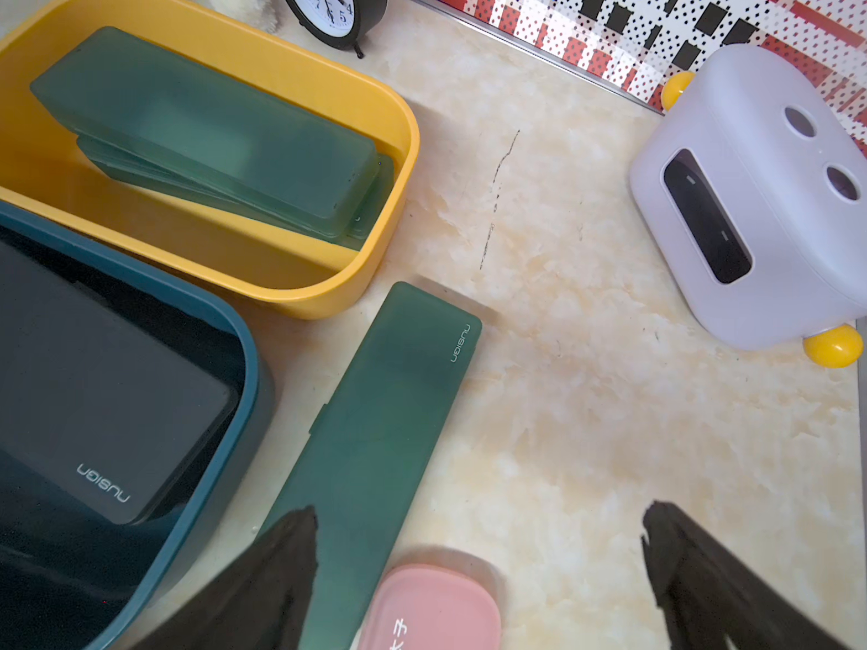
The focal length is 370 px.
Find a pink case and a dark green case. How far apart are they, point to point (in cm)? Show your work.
Pink case: at (435, 613), depth ≈ 22.0 cm
Dark green case: at (376, 429), depth ≈ 23.0 cm
Difference across the image ≈ 10.6 cm
Depth difference = 23.0 − 22.0 = 1.0 cm
Total distance = √(difference across the image² + depth difference²) = √(10.6² + 1.0²) = 10.6 cm
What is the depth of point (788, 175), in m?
0.235
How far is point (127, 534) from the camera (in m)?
0.210
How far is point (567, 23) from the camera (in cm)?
41.5
